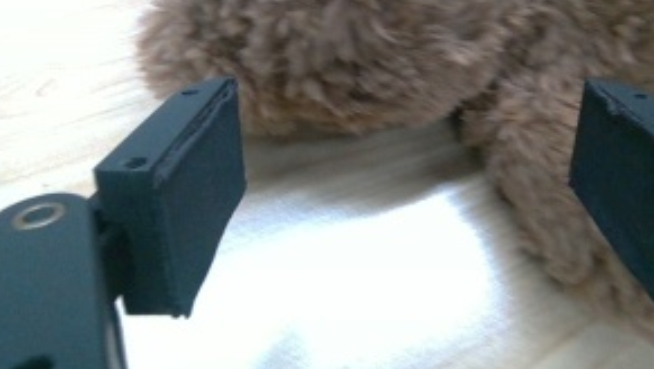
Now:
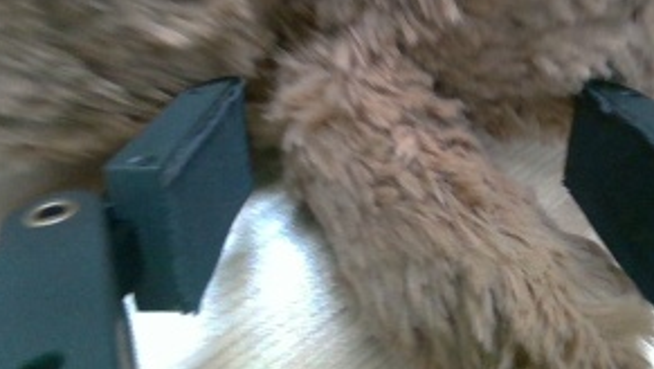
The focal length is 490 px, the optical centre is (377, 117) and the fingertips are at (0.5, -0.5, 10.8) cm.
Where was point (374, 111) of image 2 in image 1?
[565, 117]
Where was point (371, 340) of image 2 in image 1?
[551, 281]
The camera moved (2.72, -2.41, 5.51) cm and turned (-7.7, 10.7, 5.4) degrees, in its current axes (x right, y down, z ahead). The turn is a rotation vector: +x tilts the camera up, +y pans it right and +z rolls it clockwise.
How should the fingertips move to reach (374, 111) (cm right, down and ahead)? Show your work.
In image 1: (565, 117)
Lens distortion: small
Corrected for the turn = (565, 117) rotated by (7.7, -10.7, -5.4) degrees = (464, 39)
Shift in x = 464 - 374 = 90 px
Pixels from centre = 464 - 377 = 87 px
Depth = (focal length · move right - pixels from centre · move ahead) / shift = (490 · 2.72 - 87 · 5.51) / 90 = (1332.8 - 479.37) / 90 = 853.43 / 90 = 9.5 cm
Right of the camera = (x - centre x) · depth / focal length = (374 - 377) · 9.5 / 490 = -0.1 cm
Down from the camera = (y - centre y) · depth / focal length = (111 - 117) · 9.5 / 490 = -0.1 cm
From the fingertips = (right, down, depth) - fingertips = (-0.1, -0.1, 9.5) - (0.5, -0.5, 10.8) = (-0.6, 0.4, -1.3) cm
Would closing now pinch that exact spot? yes
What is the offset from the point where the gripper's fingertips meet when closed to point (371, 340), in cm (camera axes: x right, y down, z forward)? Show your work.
In image 1: (551, 281)
Lens distortion: small
Corrected for the turn = (551, 281) rotated by (7.7, -10.7, -5.4) degrees = (460, 193)
Shift in y = 193 - 340 = -147 px
Pixels from centre = 193 - 117 = 76 px
Depth = (focal length · move down - pixels from centre · move ahead) / shift = (490 · (-2.41) - 76 · 5.51) / (-147) = (-1180.9 - 418.76) / (-147) = -1599.66 / (-147) = 10.9 cm
Right of the camera = (x - centre x) · depth / focal length = (371 - 377) · 10.9 / 490 = -0.1 cm
Down from the camera = (y - centre y) · depth / focal length = (340 - 117) · 10.9 / 490 = 5.0 cm
From the fingertips = (right, down, depth) - fingertips = (-0.1, 5.0, 10.9) - (0.5, -0.5, 10.8) = (-0.6, 5.5, 0.1) cm
Would closing now pinch that exact spot? no
